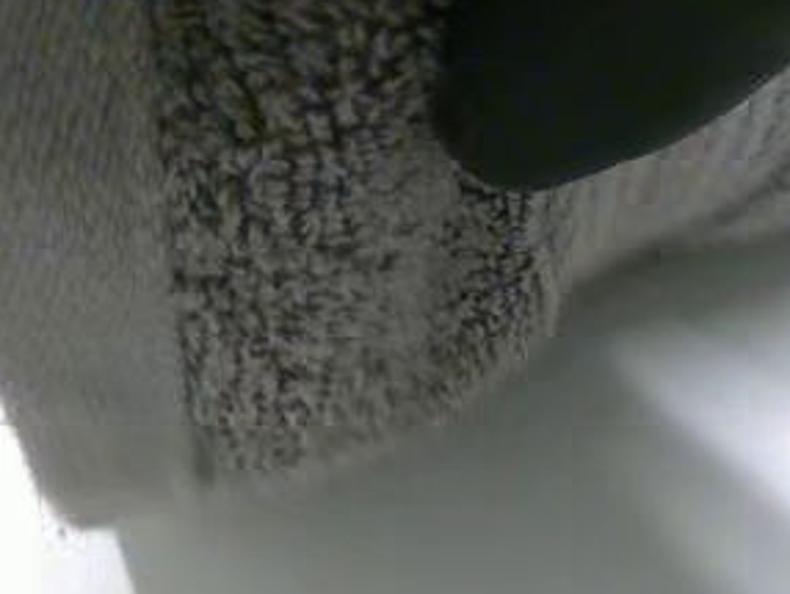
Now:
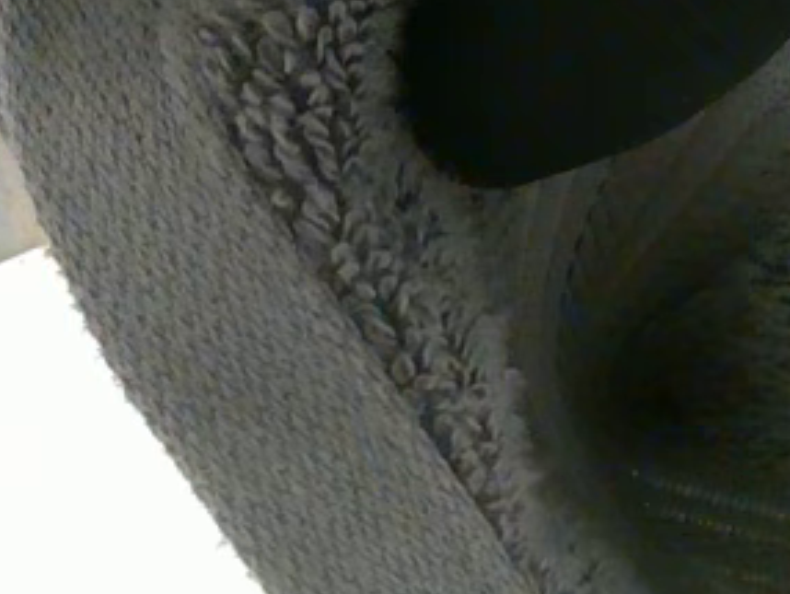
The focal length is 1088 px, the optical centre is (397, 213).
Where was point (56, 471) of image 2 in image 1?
out of view
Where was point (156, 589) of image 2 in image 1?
out of view
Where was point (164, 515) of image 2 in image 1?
out of view
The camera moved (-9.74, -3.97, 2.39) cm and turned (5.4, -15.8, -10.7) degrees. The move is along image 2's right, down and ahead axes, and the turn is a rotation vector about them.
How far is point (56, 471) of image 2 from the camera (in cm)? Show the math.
Match in image 1: out of view, so can't triangulate
Estimated depth ≈ 45.5 cm
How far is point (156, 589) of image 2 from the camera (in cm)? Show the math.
Match in image 1: out of view, so can't triangulate
Estimated depth ≈ 36.5 cm
